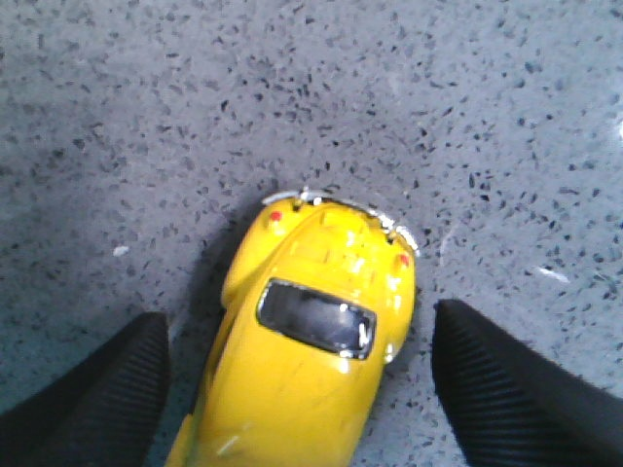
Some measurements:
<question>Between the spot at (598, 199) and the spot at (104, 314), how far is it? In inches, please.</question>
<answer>Best guess: 5.6 inches.</answer>
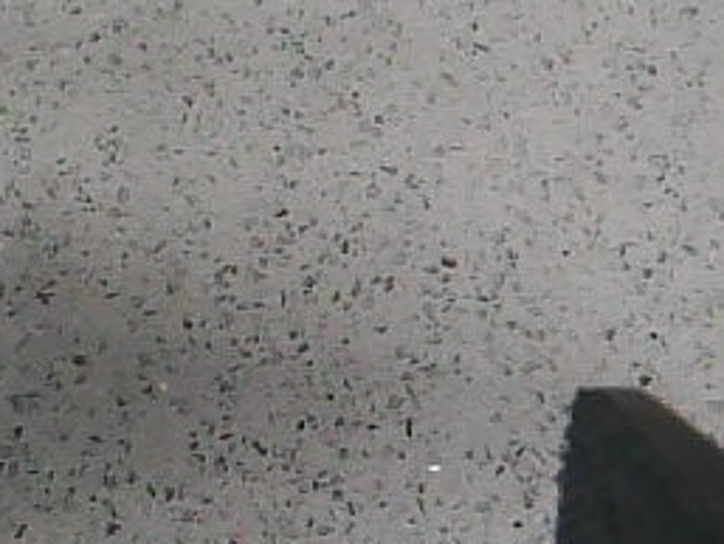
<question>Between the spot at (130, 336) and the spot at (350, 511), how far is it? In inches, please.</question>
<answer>Best guess: 2.2 inches.</answer>
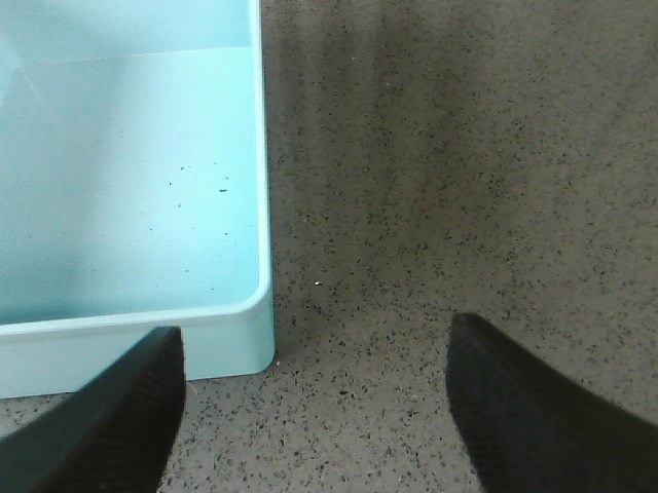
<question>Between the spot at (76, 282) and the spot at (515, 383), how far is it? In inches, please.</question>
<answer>Best guess: 12.1 inches.</answer>
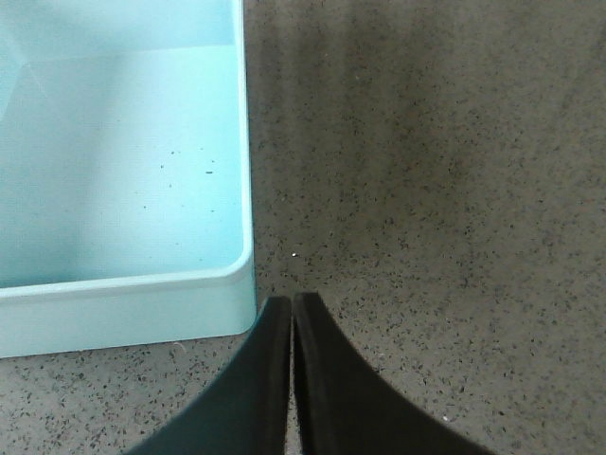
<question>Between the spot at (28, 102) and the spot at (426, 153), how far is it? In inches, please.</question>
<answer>Best guess: 14.0 inches.</answer>
